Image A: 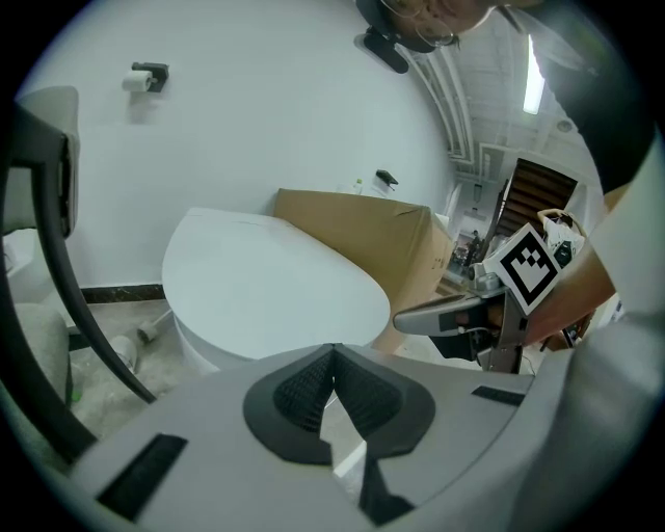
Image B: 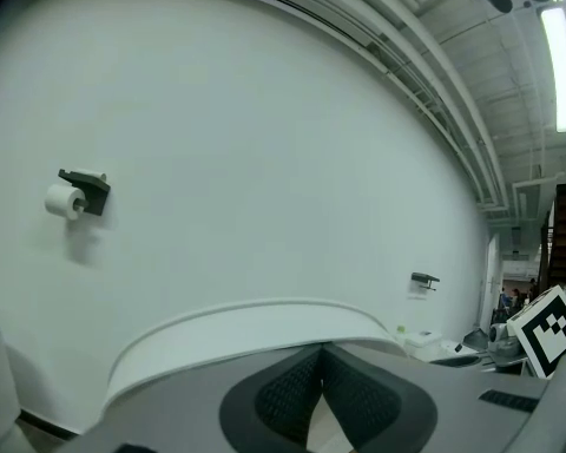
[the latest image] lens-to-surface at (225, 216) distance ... 60 centimetres
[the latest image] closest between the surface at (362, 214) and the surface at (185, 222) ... The surface at (185, 222)
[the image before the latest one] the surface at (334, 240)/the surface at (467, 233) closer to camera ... The surface at (334, 240)
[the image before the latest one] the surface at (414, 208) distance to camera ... 31 centimetres
